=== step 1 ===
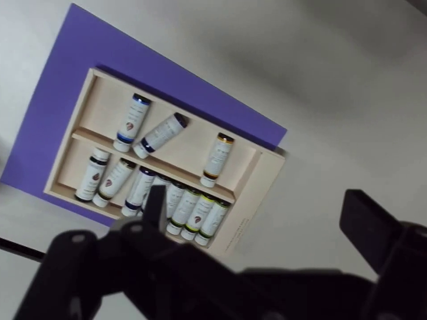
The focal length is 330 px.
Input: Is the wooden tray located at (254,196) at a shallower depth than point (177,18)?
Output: Nope
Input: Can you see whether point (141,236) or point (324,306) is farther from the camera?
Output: point (141,236)
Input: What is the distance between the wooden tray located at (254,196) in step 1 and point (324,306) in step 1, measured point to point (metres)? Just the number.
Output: 0.403
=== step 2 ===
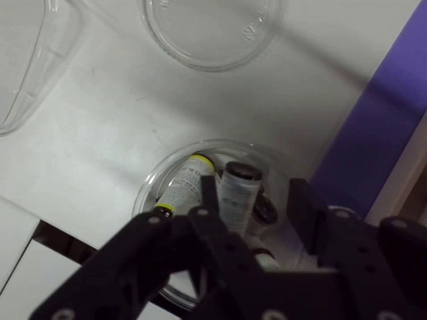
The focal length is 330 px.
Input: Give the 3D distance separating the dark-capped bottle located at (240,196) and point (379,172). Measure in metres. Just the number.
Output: 0.167
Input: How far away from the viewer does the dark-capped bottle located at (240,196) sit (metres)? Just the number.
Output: 0.200
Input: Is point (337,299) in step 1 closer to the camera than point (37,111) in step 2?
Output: Yep
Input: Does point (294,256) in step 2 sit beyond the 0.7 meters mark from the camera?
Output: Nope
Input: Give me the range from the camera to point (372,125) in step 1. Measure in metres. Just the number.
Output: 0.509
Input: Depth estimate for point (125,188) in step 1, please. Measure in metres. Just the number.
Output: 0.466
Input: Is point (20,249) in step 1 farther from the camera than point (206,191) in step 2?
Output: Yep
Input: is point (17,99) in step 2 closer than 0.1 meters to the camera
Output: Nope
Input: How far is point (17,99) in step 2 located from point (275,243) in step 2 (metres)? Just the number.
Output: 0.257
